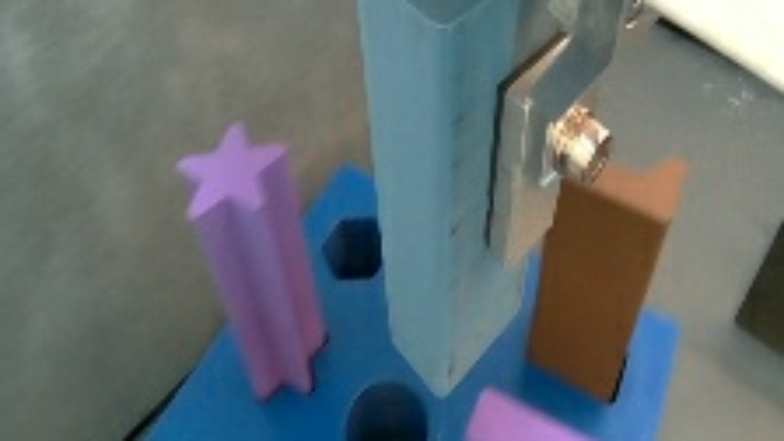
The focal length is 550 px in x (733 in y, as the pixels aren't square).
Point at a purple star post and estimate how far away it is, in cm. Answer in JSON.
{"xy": [243, 208], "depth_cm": 21.7}
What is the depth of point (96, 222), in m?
0.320
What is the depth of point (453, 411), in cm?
28.5
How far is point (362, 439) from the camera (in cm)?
31.1
